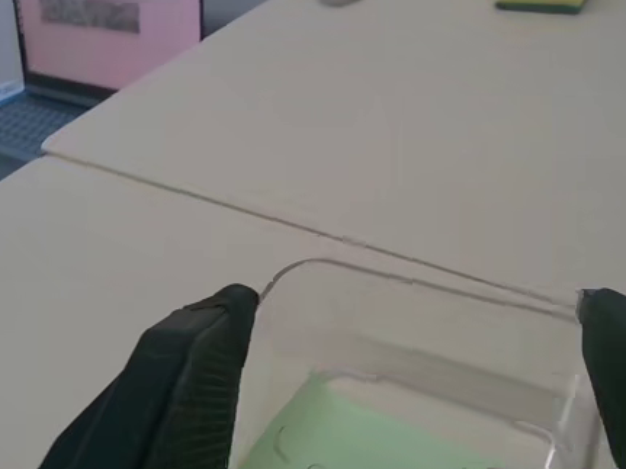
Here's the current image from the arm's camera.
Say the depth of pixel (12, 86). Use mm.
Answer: The camera is 844 millimetres from pixel (12, 86).
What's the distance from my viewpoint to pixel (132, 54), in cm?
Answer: Roughly 74.4 centimetres from the viewpoint.
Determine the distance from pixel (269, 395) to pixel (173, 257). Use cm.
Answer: It comes to 10.3 centimetres.
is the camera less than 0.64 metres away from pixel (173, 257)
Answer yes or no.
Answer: Yes
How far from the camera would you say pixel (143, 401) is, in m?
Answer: Pixel (143, 401) sits about 0.064 metres away.
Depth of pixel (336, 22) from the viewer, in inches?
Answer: Roughly 19.8 inches from the viewpoint.
